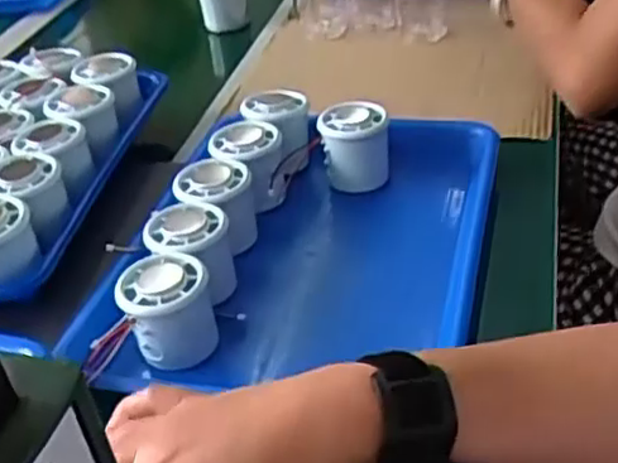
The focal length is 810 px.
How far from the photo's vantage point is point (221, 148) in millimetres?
639

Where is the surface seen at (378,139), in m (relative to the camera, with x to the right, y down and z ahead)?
(0.057, -0.075, 0.663)

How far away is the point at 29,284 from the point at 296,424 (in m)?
0.285

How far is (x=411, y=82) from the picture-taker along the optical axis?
101.8 cm

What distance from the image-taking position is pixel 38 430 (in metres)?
0.166

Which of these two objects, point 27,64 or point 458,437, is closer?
point 458,437

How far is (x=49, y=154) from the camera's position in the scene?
2.030ft

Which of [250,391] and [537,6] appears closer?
[250,391]

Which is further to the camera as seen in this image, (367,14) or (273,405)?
(367,14)

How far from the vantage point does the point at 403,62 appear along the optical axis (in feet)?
3.306

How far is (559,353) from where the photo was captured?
39.0cm

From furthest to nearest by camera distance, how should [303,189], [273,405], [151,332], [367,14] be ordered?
[367,14], [303,189], [151,332], [273,405]

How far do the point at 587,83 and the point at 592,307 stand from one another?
299 mm

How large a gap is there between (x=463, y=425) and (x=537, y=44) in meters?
0.528

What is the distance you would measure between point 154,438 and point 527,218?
0.492 metres

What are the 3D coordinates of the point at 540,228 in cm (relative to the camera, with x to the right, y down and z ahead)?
(21.9, -0.2, 76.5)

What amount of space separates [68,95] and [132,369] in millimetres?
272

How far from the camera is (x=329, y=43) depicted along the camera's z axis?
0.935 meters

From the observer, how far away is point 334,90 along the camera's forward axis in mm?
1019

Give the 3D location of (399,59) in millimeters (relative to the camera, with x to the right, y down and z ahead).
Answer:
(112, -211, 1005)

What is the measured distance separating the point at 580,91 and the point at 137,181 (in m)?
0.429

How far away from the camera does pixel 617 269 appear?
0.834 m

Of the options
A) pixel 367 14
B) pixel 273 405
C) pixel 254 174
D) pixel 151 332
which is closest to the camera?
pixel 273 405
